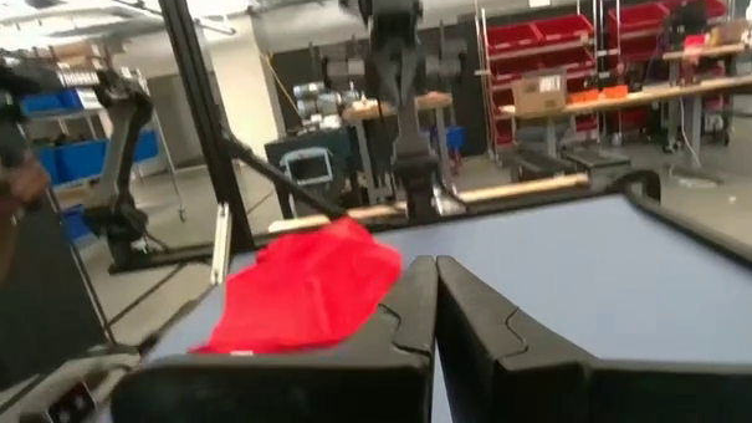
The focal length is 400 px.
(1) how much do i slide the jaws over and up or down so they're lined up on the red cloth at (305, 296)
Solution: left by 13.4 cm; down by 24.0 cm
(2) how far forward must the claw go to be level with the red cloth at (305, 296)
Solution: 34.3 cm
